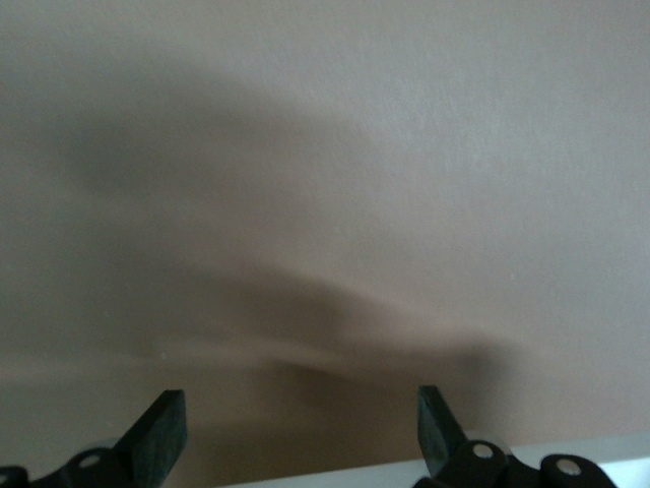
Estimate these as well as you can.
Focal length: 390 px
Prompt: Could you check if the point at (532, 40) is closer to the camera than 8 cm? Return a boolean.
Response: False

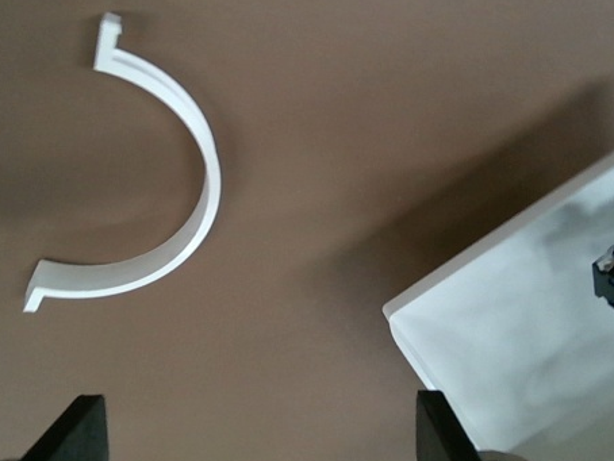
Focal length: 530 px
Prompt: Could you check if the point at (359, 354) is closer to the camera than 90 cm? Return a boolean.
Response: True

